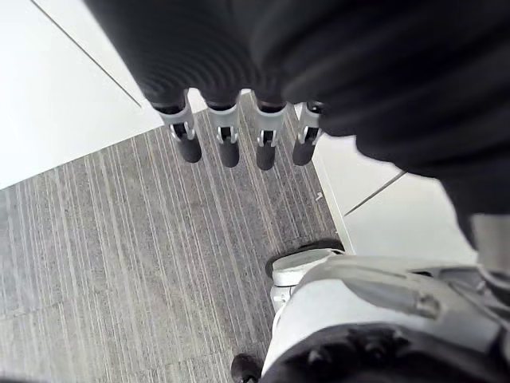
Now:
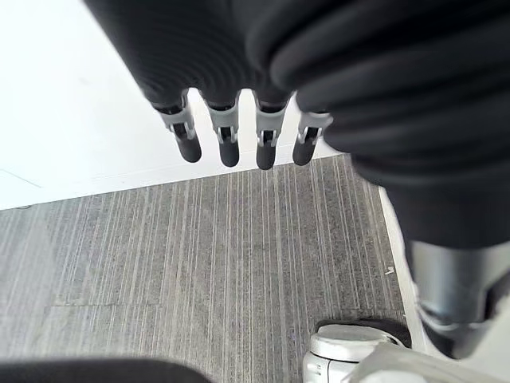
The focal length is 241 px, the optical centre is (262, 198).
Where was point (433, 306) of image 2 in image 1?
moved
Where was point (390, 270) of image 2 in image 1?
[319, 195]
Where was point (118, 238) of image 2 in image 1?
[39, 233]
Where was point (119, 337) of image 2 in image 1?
[76, 331]
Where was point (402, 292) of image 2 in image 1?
[332, 212]
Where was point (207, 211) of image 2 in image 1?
[132, 180]
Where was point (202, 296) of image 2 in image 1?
[151, 268]
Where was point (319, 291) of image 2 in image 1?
[263, 231]
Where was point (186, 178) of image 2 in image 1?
[98, 148]
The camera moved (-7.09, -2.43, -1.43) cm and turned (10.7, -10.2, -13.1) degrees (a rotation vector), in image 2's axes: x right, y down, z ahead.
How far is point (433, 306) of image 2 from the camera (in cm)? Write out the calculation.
In image 1: it moved, so can't triangulate
Depth by eye: about 9.7 cm
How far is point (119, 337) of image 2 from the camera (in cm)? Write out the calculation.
In image 1: (76, 331)
Lens distortion: small
Corrected for the turn = (76, 331) rotated by (-10.7, 10.2, 13.1) degrees = (93, 332)
Shift in x = 93 - 119 = -26 px
Pixels from centre = 93 - 262 = -169 px
Depth = (focal length * move right - pixels from centre * move ahead) / shift = (241 * (-7.09) - (-169) * (-1.43)) / (-26) = (-1708.69 - 241.67) / (-26) = -1950.36 / (-26) = 75.0 cm
